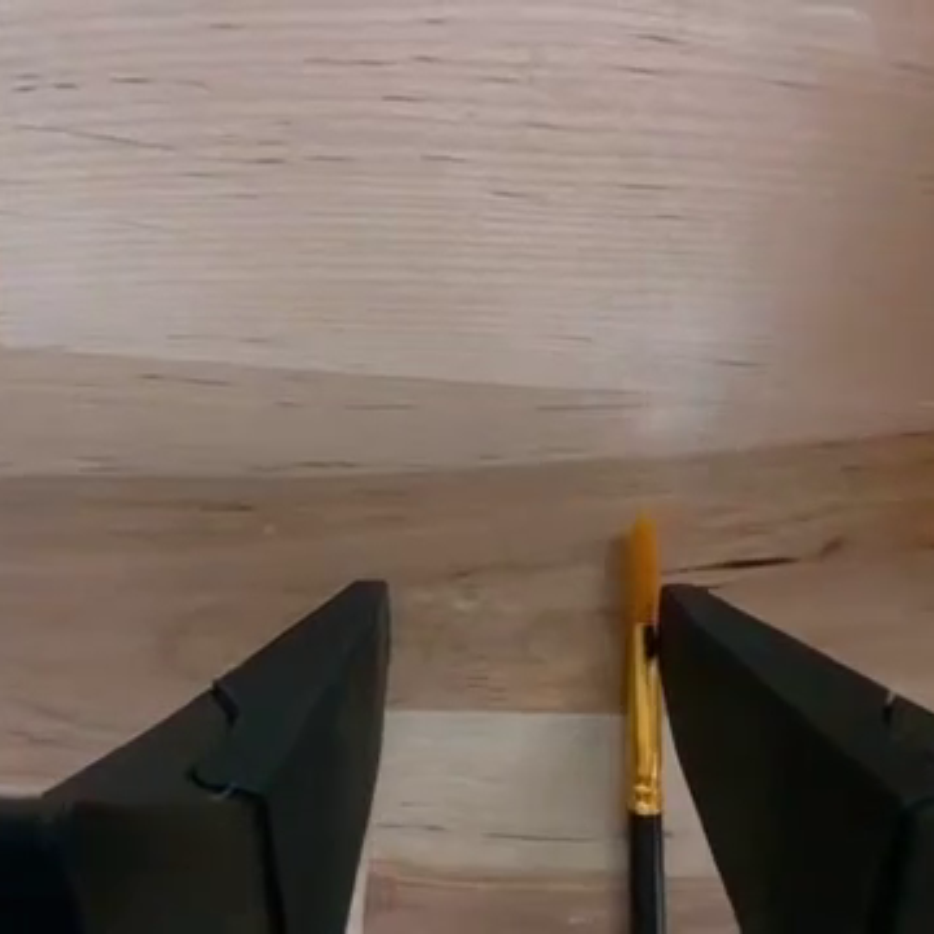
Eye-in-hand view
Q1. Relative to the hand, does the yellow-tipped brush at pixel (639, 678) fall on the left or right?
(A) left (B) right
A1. (B)

